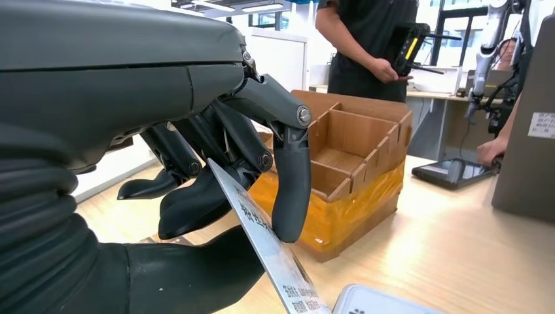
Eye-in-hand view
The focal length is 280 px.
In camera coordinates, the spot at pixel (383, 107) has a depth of 0.332m.
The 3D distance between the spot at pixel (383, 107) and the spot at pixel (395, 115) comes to 0.017m.
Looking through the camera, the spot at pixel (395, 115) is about 0.324m away.
